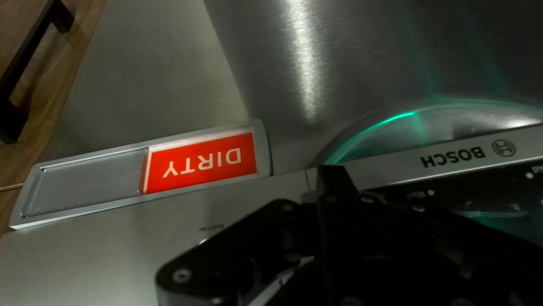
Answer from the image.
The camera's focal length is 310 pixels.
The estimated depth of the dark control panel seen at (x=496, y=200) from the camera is 16.2 cm.
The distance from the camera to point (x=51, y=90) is 33.7 cm.
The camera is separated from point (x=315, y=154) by 21.1 cm.
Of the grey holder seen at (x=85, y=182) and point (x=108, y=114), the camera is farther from point (x=108, y=114).
